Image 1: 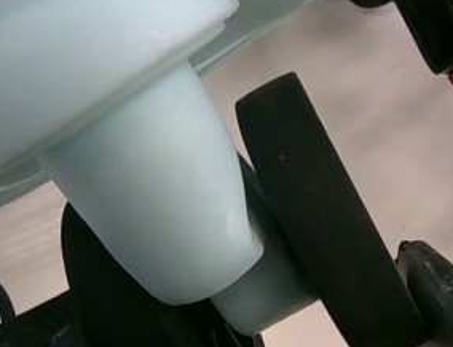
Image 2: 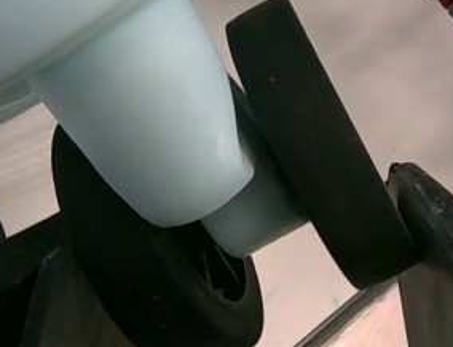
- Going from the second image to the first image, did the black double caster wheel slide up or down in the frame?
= down
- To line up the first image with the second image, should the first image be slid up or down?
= up
